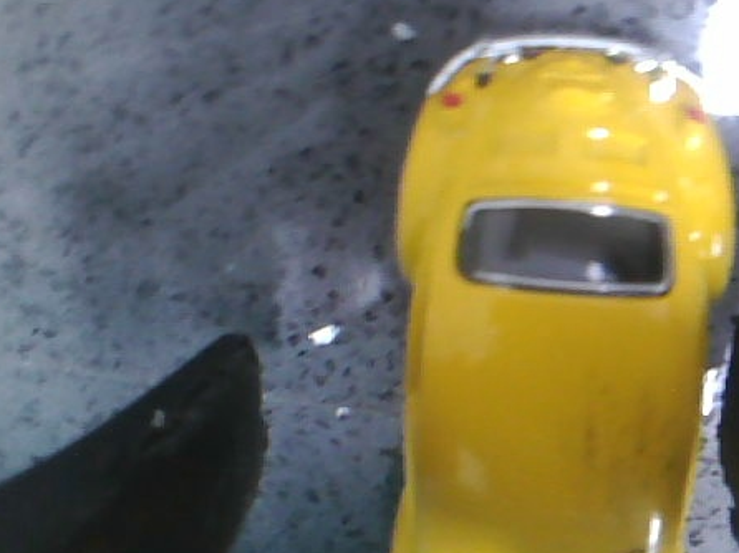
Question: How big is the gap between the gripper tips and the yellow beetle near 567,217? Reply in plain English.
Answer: From the fingertips, the distance to the yellow beetle near 567,217 comes to 3.9 centimeters.

